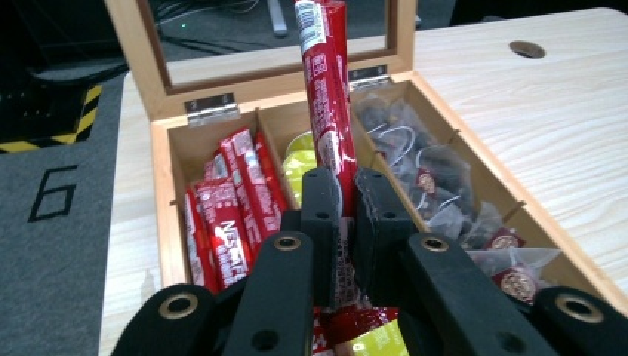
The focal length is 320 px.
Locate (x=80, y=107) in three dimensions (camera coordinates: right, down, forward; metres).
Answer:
(-0.897, -0.272, 1.225)

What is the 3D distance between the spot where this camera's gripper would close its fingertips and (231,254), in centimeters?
9.6

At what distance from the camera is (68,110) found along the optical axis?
121.1cm

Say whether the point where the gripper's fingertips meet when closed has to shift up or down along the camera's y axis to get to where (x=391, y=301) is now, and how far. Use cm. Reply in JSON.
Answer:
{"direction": "down", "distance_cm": 2.4}

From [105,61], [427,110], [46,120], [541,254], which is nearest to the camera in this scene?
[541,254]

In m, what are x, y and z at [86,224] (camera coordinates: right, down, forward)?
(-0.669, 0.136, 0.937)

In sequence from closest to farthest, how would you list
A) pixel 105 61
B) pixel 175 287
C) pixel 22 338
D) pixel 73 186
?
1. pixel 175 287
2. pixel 22 338
3. pixel 73 186
4. pixel 105 61

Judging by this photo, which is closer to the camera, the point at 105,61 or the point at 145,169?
the point at 145,169

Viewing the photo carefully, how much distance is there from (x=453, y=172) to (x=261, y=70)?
6.71 inches

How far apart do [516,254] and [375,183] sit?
143mm

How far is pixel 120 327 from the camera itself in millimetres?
219

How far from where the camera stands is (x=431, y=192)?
228 mm

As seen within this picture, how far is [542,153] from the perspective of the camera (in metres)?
0.34

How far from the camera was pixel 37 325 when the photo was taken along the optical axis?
0.77m

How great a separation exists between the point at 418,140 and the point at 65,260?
3.305 feet

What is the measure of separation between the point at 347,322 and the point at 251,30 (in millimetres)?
1968

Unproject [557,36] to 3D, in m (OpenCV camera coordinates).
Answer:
(0.382, -0.223, 0.501)

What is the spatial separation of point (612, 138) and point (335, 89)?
0.41 m

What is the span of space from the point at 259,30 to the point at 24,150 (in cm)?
124.0

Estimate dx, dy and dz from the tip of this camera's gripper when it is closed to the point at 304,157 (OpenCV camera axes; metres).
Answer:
(-0.017, -0.024, 0.142)

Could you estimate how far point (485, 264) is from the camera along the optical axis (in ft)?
0.63

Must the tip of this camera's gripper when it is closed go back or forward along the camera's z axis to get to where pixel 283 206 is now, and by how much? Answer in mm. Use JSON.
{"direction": "forward", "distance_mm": 94}

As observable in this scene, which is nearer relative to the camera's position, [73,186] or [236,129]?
[236,129]

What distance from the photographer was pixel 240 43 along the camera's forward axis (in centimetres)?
172.2

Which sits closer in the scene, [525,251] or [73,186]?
[525,251]

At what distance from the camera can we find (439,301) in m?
0.06

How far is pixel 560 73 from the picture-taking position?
1.424 ft
